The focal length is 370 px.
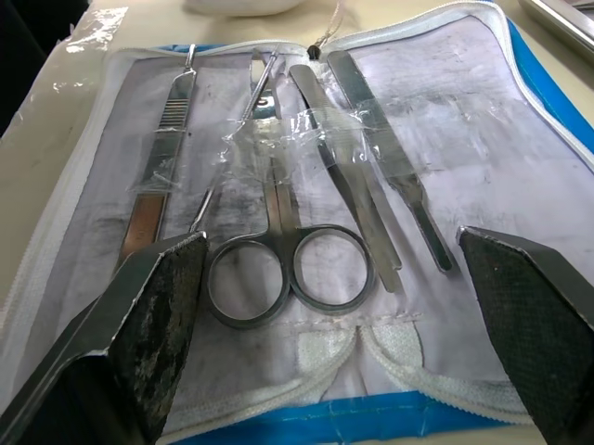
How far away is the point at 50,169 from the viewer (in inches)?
4.86

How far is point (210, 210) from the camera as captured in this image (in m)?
0.112

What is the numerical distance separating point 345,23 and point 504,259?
0.148 metres

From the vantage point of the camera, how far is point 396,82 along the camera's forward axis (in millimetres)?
148

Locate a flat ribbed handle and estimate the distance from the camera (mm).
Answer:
[161,158], 126 mm

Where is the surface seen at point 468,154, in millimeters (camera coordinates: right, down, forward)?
(57, -21, 119)

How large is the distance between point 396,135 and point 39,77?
15.2 centimetres

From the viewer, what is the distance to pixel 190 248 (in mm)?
89

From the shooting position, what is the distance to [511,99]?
134 mm

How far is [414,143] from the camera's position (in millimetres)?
124

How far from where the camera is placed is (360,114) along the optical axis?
0.134m

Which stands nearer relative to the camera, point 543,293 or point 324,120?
point 543,293

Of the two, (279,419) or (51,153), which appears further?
(51,153)

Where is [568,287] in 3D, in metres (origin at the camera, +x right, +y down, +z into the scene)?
(0.048, 0.012, 0.063)

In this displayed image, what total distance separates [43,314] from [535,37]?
22.4 cm

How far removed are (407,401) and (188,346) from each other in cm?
5.1

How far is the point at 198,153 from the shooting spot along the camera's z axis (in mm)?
127

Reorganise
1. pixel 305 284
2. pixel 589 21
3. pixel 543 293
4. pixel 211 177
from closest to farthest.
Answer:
pixel 543 293, pixel 305 284, pixel 211 177, pixel 589 21
